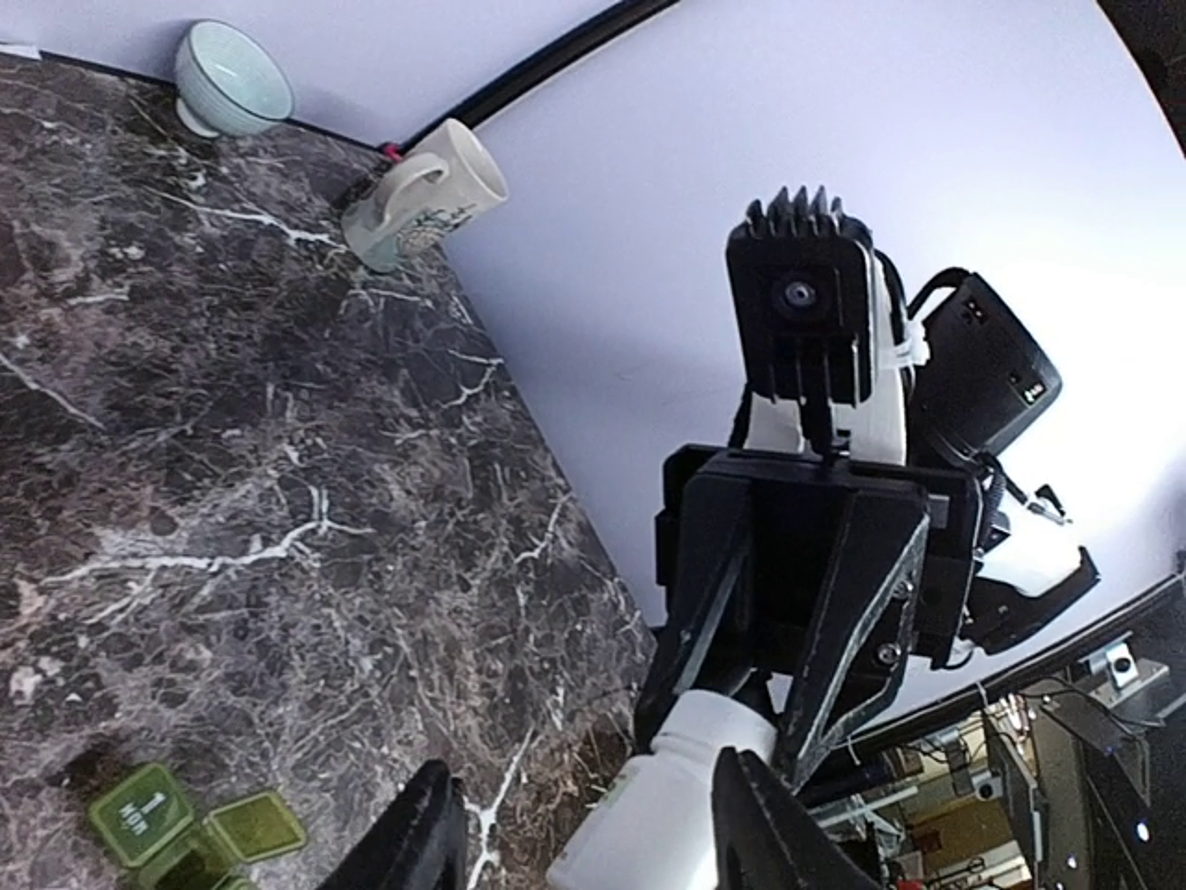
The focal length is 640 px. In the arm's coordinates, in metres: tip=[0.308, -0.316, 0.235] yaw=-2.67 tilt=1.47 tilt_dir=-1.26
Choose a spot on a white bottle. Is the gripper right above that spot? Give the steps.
White bottle: at (643, 839)
Where the gripper would land: (124, 851)
Error right in the picture ≈ 0.018 m
Error up in the picture ≈ -0.005 m
Picture right, in the arm's axes = (cos(yaw), sin(yaw)) = (cos(-2.67), sin(-2.67)) = (-0.891, -0.454)
Picture up, in the arm's axes = (-sin(yaw), cos(yaw)) = (0.454, -0.891)
Move = error right * picture right + error up * picture up = 0.018 * (-0.891, -0.454) + (-0.005) * (0.454, -0.891) = (-0.018, -0.004) m
Goal = tip + move = (0.308, -0.316) + (-0.018, -0.004) = (0.290, -0.320) m
Length of the move = sqrt((-0.018)^2 + (-0.004)^2) = 0.018 m
Lined up (within 0.02 m)? 0.018 < 0.02, so yes
